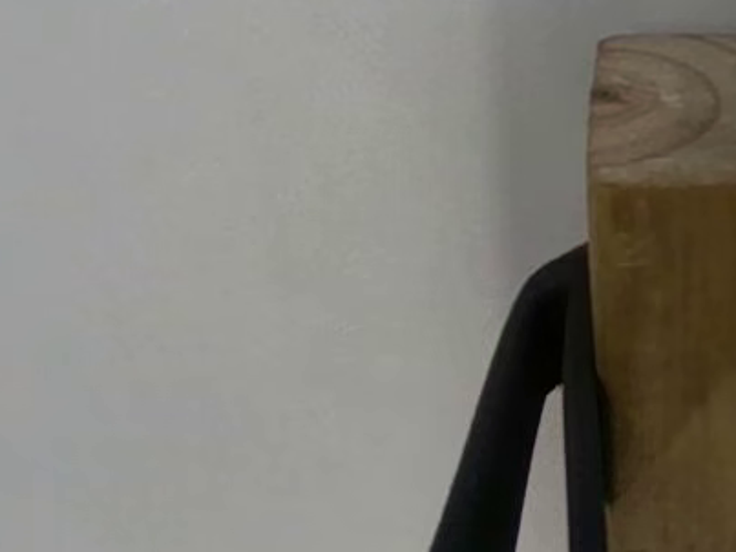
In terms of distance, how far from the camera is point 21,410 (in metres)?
0.18

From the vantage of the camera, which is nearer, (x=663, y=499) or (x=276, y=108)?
(x=663, y=499)

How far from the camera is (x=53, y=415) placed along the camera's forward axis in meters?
0.17

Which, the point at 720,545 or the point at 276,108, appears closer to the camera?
the point at 720,545

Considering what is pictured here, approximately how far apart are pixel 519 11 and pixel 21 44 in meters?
0.06

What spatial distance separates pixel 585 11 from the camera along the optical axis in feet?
0.39

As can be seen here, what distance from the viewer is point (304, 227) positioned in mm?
145

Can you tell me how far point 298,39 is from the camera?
13.3cm

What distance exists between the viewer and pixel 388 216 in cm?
14.0

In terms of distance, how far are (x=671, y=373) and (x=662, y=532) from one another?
0.02 metres

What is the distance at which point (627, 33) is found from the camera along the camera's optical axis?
11.9cm

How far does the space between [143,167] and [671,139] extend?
7.3 centimetres

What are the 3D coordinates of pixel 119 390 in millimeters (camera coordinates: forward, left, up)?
(168, 31, -15)

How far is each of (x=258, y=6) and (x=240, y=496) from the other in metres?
0.07

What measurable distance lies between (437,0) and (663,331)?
0.05m

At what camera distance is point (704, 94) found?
0.342ft

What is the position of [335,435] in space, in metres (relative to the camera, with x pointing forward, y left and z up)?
(0.160, 0.004, -0.021)

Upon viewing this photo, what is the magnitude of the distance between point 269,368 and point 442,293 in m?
0.03

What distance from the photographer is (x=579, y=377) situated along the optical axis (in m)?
0.10

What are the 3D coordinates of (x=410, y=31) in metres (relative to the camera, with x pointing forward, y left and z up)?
(0.128, -0.005, 0.026)
